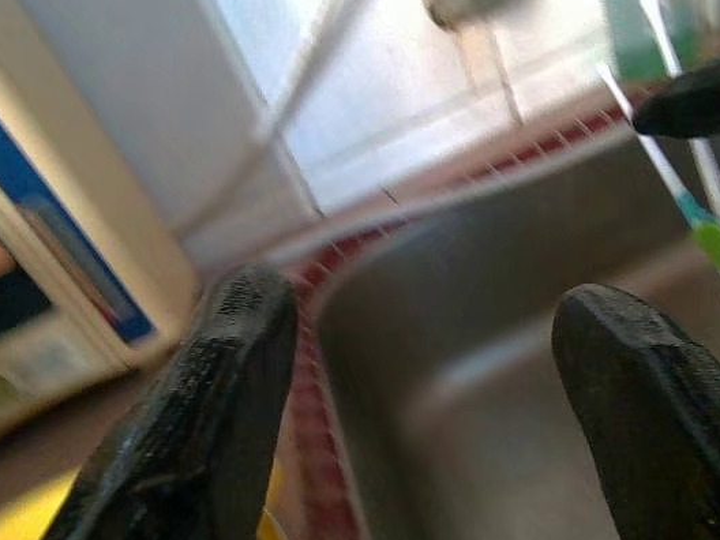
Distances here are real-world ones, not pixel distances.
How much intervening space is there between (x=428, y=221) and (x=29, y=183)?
243 millimetres

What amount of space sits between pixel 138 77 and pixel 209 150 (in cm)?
7.0

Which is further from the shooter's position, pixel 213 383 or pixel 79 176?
pixel 79 176

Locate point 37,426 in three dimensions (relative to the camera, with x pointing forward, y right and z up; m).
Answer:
(0.322, -0.184, -0.090)

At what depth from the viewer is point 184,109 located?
0.426m

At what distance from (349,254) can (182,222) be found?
150 mm

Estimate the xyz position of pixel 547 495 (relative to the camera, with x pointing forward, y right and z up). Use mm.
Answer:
(326, 114, -137)

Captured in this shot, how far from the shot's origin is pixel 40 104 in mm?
281

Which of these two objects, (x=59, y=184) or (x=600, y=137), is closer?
(x=59, y=184)

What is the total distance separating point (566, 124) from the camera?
40.7 cm

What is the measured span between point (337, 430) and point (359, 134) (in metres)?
0.285

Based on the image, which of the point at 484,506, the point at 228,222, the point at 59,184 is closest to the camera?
the point at 59,184

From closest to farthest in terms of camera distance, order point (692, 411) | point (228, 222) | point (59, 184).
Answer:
point (692, 411)
point (59, 184)
point (228, 222)

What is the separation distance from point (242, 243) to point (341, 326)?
135mm

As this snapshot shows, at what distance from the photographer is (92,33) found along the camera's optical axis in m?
0.400

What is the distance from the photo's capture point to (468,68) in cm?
45.8

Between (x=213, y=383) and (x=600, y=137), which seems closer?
(x=213, y=383)

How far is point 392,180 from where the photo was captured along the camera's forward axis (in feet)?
1.495

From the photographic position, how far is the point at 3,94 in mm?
259

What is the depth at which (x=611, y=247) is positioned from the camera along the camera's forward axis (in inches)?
17.28

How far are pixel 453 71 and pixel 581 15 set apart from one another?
4.87 inches

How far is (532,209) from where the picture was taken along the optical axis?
411 millimetres

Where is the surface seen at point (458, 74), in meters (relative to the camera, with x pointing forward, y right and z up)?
(0.458, 0.082, 0.162)
